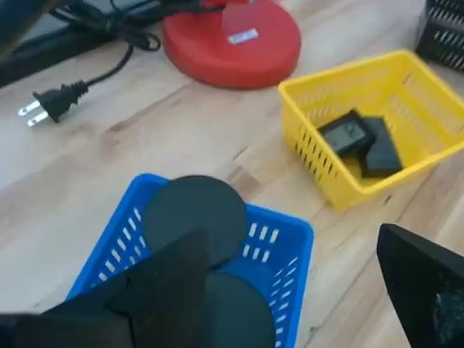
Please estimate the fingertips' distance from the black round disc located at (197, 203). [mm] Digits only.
64
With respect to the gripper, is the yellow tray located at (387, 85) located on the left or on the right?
right
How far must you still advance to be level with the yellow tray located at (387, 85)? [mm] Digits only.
268
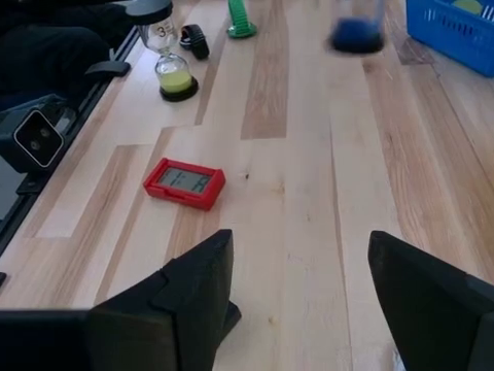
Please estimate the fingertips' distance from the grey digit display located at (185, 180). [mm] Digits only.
201
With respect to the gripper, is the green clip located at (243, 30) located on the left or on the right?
left
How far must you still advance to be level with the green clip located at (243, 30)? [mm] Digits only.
418
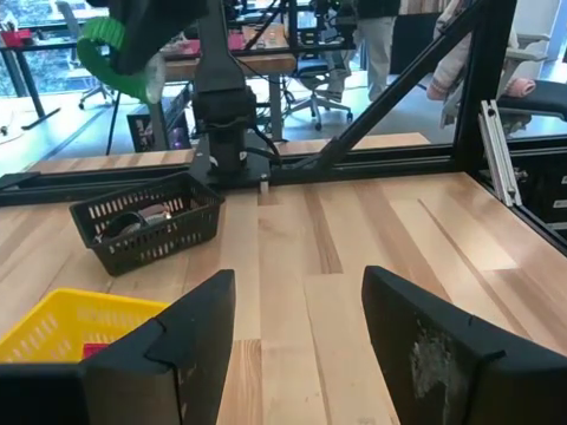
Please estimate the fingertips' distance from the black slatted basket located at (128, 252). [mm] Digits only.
351
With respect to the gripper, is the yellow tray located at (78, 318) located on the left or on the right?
left
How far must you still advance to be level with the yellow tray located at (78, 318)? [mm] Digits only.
168
